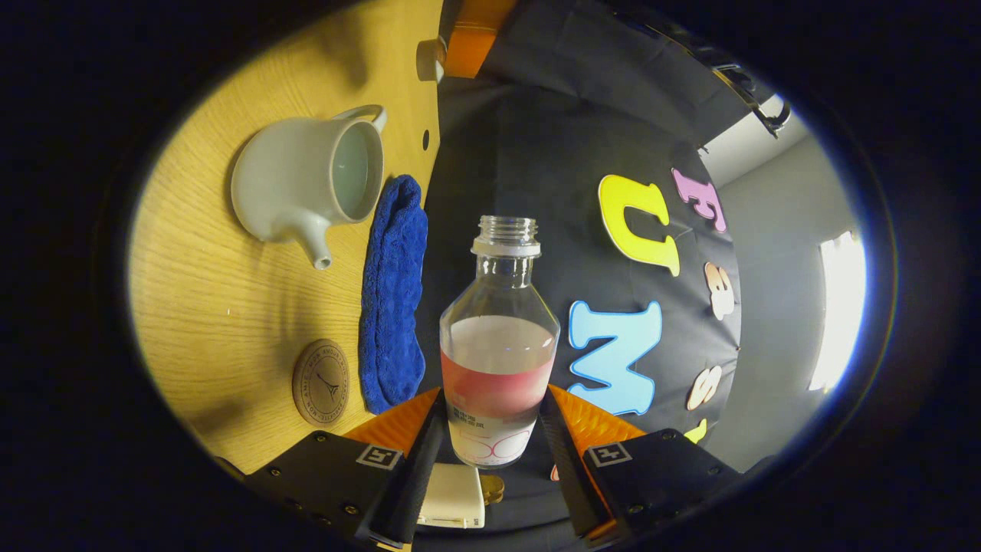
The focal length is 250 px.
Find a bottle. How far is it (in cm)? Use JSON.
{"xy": [499, 324], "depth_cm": 9.8}
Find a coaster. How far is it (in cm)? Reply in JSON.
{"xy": [318, 370], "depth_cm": 14.1}
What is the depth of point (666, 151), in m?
0.769
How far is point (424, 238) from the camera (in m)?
0.436
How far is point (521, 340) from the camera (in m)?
0.097
